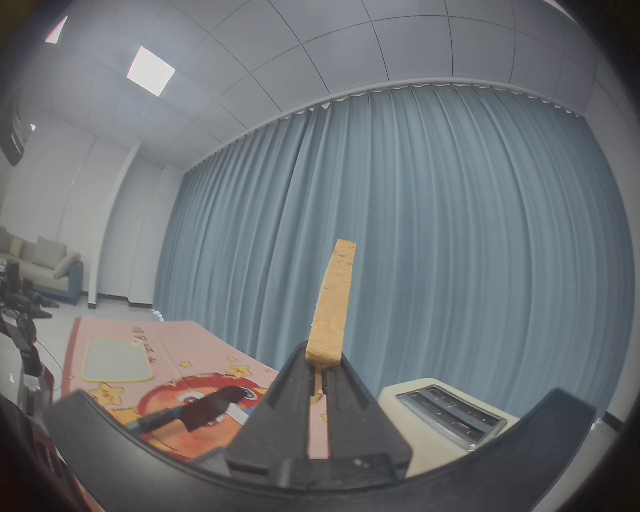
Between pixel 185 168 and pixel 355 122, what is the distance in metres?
3.491

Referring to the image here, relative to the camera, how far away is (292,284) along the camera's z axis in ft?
3.626

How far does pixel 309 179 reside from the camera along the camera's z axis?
1.296 metres

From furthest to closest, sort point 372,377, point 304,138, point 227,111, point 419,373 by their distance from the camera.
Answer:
1. point 227,111
2. point 304,138
3. point 372,377
4. point 419,373

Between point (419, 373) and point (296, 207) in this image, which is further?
point (296, 207)

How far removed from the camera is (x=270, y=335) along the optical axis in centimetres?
109.4

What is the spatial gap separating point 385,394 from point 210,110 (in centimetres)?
281.0

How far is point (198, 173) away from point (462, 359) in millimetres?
3954

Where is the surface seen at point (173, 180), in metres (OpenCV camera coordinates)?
(-2.970, -1.523, 2.694)

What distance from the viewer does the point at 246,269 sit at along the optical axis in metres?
1.294

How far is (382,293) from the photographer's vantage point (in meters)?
0.866

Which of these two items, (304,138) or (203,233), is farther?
(203,233)

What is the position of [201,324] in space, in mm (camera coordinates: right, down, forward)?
(-1229, 717, 1521)

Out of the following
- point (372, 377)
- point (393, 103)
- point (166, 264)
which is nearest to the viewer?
point (372, 377)

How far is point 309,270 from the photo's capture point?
1110 mm

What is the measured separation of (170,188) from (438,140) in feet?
13.832

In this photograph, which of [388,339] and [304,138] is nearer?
[388,339]

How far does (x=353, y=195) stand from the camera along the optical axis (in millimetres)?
1065

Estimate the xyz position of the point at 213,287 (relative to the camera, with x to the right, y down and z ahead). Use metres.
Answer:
(-1.047, 0.316, 1.526)

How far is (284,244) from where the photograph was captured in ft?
3.936

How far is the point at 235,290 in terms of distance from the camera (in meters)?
1.359

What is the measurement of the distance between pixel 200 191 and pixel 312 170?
200.1 centimetres

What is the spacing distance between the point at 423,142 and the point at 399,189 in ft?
1.362
